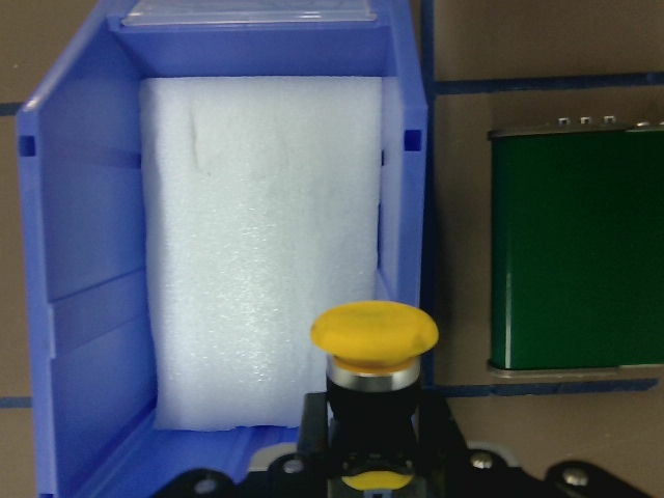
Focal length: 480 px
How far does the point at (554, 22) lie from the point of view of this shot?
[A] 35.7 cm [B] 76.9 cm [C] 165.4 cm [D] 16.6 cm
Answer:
[A]
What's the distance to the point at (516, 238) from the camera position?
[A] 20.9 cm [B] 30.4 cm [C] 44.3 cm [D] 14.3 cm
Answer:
[B]
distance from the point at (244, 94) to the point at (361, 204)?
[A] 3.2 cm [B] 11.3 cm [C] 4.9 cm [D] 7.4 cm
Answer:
[B]
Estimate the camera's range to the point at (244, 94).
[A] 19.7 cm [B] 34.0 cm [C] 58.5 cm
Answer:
[B]
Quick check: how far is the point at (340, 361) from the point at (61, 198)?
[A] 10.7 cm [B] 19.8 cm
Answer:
[B]
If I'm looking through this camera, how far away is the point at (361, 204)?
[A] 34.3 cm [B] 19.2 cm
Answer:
[A]
